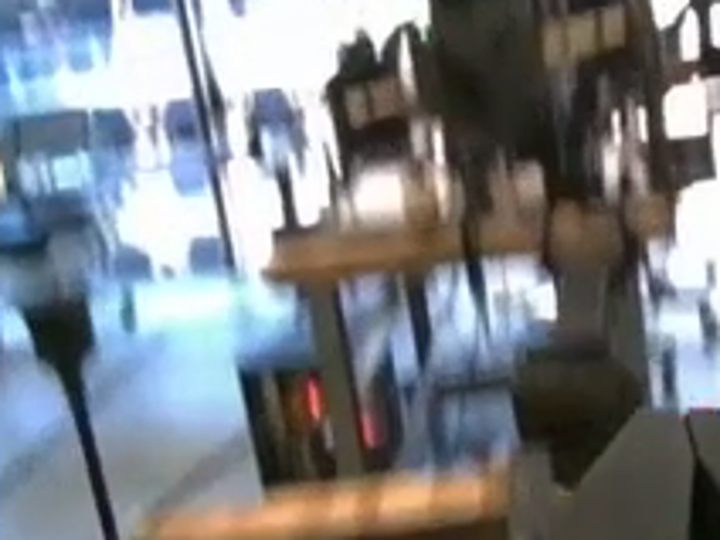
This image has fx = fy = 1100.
Tell me the distance from the viewpoint to the spot at pixel (565, 106).
Answer: 0.65 m
Camera distance of the spot at pixel (130, 39)?
Answer: 4.19 m
When you look at this photo, can you tell me which of the two, the spot at pixel (433, 320) or the spot at pixel (613, 419), is positioned farther away from the camera that took it?
Answer: the spot at pixel (433, 320)
From the camera, how far is the spot at pixel (341, 422)?
Answer: 2.15 m
Which has the larger distance to the camera, the spot at pixel (460, 52) or the spot at pixel (205, 69)?
Answer: the spot at pixel (205, 69)
I'd like to know the distance between the spot at pixel (565, 106) and the spot at pixel (205, 69).
Answer: 3.63 m
